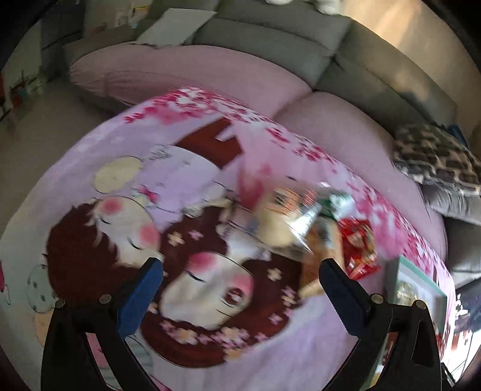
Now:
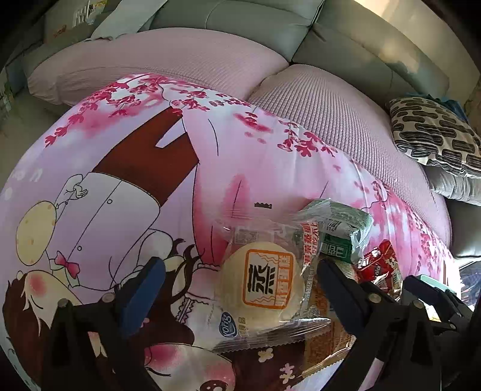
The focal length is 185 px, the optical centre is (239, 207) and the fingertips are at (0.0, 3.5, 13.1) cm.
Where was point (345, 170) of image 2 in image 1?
[341, 174]
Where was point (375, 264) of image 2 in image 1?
[354, 227]
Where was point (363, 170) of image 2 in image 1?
[357, 177]
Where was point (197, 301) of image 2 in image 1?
[235, 228]
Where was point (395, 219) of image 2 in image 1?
[381, 215]
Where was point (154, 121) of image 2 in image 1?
[213, 124]
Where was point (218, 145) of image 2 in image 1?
[254, 145]
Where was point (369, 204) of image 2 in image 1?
[357, 199]
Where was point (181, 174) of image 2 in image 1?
[231, 156]
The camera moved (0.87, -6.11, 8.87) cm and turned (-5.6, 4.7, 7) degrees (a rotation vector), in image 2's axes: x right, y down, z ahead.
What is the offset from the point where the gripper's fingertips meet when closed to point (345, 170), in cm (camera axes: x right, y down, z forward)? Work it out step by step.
In image 1: (341, 174)
Lens distortion: noticeable, but triangulation still works here
Corrected for the turn = (341, 174) rotated by (5.6, -4.7, -7) degrees = (319, 145)
Shift in x = 319 − 345 = -26 px
Pixels from centre = 319 − 239 = 80 px
Depth = (focal length × move right − pixels from centre × move ahead) ÷ shift = (185 × 0.87 − 80 × 8.87) ÷ (-26) = (160.95 − 709.6) ÷ (-26) = -548.65 ÷ (-26) = 21.1 cm
Right of the camera ≈ 13.9 cm
Down from the camera ≈ -4.8 cm
From the fingertips = (right, down, depth) − fingertips = (13.9, -4.8, 21.1) − (0.0, 3.5, 13.1) = (13.9, -8.3, 8.0) cm
Would the fingertips close on that exact spot? no
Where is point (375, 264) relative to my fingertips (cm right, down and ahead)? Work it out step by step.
In image 1: (354, 227)
Lens distortion: too large to triangulate
Estimated depth ≈ 12.0 cm
Right of the camera ≈ 11.6 cm
Down from the camera ≈ 4.9 cm
From the fingertips = (right, down, depth) − fingertips = (11.6, 4.9, 12.0) − (0.0, 3.5, 13.1) = (11.6, 1.4, -1.1) cm
Would the fingertips close on that exact spot? no
